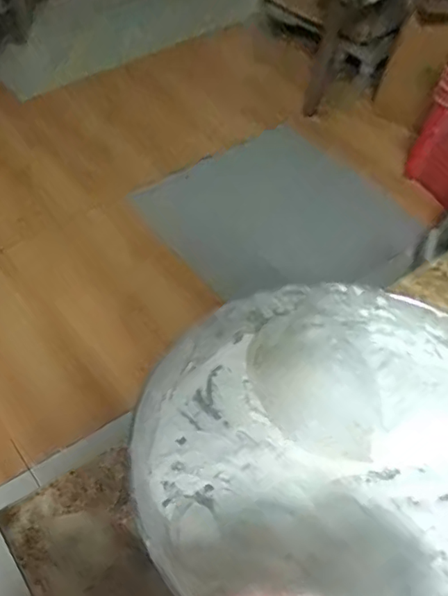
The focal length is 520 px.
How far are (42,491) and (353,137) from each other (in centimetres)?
161.7

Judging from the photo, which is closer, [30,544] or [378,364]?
[30,544]

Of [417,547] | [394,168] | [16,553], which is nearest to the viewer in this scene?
[16,553]

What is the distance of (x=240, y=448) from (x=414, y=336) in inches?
8.92

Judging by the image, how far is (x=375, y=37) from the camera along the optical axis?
5.999ft

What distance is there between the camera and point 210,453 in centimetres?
50.4

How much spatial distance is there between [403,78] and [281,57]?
60.9 cm

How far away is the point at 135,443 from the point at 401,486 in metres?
0.253

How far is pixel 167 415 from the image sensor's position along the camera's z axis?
1.719ft

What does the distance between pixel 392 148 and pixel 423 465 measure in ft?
4.922

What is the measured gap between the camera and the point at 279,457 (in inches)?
19.95

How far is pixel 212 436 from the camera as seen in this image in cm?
51.9

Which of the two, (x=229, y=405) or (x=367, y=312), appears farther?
(x=367, y=312)

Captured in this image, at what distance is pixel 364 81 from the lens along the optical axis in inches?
76.66

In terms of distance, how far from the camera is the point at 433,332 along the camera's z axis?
1.939 feet

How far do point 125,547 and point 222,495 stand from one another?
0.106 meters

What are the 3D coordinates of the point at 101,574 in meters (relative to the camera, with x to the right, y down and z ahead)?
(-0.108, 0.251, 0.418)

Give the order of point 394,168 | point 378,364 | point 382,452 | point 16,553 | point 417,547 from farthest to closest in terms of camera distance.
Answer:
point 394,168 → point 378,364 → point 382,452 → point 417,547 → point 16,553

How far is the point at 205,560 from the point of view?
40.9cm

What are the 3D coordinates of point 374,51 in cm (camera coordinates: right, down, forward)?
(41.1, -68.8, 187.5)

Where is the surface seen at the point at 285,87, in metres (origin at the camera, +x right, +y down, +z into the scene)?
(0.191, -0.735, 2.245)

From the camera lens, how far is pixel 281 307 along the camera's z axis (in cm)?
59.3
